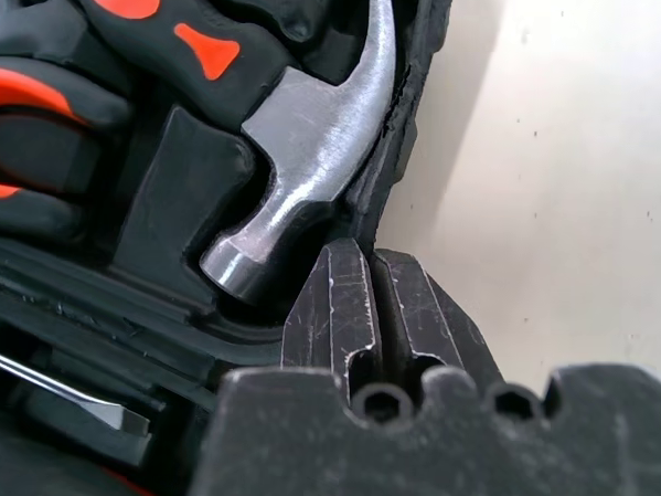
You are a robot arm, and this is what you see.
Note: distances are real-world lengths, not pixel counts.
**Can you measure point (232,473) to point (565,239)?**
0.115 meters

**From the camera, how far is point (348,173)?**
0.106 meters

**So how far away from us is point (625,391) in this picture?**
0.049 meters

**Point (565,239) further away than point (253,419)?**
Yes

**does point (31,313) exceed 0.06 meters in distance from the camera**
Yes

